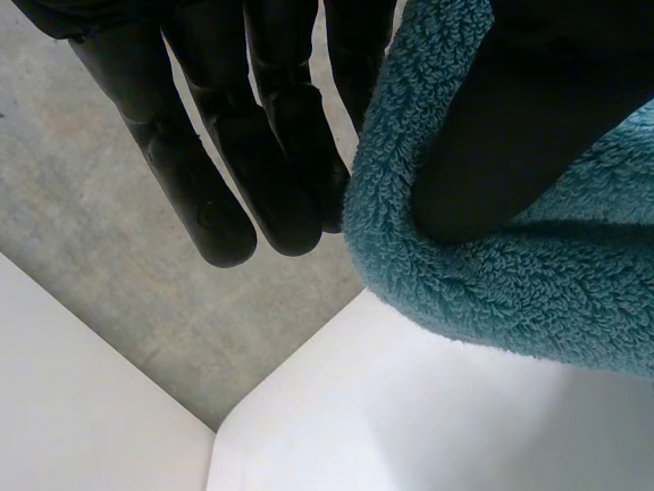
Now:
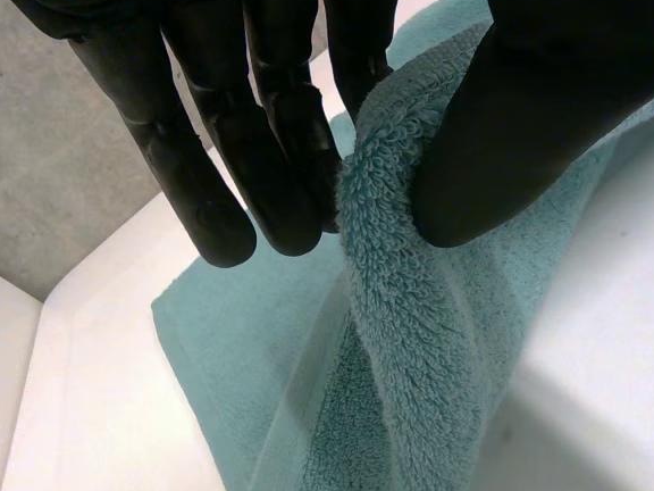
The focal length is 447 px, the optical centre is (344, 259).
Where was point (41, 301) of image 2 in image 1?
[214, 431]
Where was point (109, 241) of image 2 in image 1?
[277, 373]
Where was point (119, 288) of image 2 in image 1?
[290, 439]
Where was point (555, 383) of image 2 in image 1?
out of view
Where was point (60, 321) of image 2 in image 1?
[232, 463]
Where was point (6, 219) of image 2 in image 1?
[192, 352]
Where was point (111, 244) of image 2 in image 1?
[279, 378]
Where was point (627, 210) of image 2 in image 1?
out of view
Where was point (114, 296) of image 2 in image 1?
[285, 449]
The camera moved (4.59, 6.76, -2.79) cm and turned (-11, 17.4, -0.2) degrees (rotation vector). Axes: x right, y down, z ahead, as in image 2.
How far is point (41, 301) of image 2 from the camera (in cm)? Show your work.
Match in image 1: (214, 431)
Lens distortion: small
Corrected for the turn = (214, 431) rotated by (11, -17.4, 0.2) degrees = (59, 354)
Disparity in y = 354 − 301 = 53 px
Pixels from centre = 354 − 259 = 95 px
Depth = (focal length × move down − pixels from centre × move ahead) ÷ disparity = (447 × 6.76 − 95 × (-2.79)) ÷ 53 = (3021.72 − (-265.05)) ÷ 53 = 3286.77 ÷ 53 = 62.0 cm
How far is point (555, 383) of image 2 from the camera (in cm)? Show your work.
Match in image 1: out of view, so can't triangulate
Estimated depth ≈ 16.5 cm
